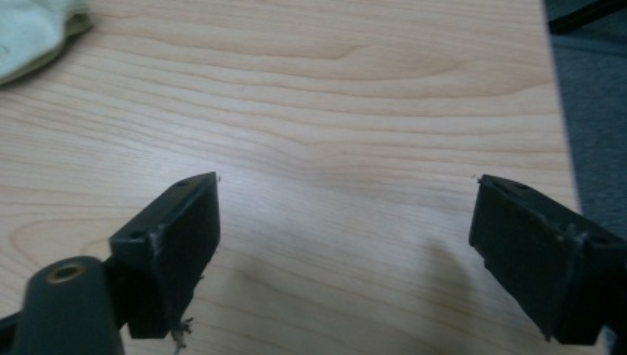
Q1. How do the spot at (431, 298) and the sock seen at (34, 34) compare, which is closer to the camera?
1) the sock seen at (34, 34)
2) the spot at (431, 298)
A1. 2

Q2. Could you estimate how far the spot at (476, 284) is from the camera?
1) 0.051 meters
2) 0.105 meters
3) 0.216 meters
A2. 2

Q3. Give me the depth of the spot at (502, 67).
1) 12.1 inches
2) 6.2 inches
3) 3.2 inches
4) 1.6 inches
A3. 2

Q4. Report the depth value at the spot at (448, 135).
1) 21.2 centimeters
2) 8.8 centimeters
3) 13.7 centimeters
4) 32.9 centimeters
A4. 3

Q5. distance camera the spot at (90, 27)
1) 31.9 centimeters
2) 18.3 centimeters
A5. 2

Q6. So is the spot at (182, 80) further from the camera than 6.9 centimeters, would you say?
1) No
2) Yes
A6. 2

